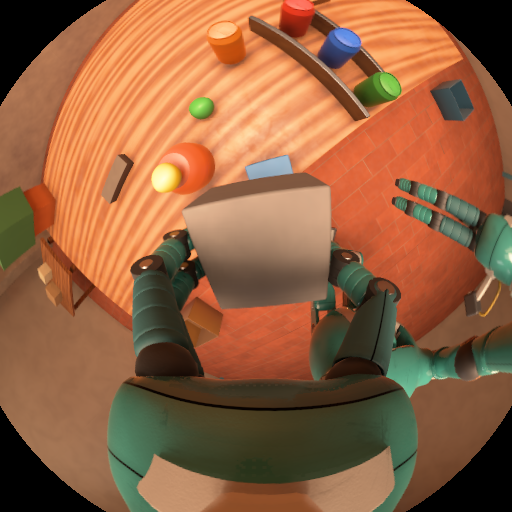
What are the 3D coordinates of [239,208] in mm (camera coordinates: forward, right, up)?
(87, -8, 24)

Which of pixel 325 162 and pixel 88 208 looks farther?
pixel 325 162

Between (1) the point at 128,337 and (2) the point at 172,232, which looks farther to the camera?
(1) the point at 128,337

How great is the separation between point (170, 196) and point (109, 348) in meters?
2.849

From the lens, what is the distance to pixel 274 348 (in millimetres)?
2112

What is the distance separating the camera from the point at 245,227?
9.3cm

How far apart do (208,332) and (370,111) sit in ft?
6.626

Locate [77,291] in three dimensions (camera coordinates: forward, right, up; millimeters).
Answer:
(1783, -2835, -564)

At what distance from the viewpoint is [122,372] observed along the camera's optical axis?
5.549ft

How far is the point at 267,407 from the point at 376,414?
2.4cm

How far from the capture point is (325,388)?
0.030 m

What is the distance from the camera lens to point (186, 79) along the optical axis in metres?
0.228

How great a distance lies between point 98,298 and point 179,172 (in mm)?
2909

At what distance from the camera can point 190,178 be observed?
0.905ft

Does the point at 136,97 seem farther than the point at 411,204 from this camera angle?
Yes

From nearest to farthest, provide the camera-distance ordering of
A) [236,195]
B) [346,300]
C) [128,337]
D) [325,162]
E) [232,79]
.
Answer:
[236,195] < [232,79] < [346,300] < [325,162] < [128,337]

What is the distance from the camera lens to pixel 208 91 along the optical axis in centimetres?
24.9

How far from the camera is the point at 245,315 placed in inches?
69.58

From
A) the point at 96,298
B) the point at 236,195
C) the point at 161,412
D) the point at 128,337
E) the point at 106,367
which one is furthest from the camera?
the point at 128,337

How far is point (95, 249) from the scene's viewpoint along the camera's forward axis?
467mm

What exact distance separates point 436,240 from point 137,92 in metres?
2.398

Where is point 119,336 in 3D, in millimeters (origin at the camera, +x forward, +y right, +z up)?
(2018, -2131, -1257)

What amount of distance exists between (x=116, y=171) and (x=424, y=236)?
2171mm
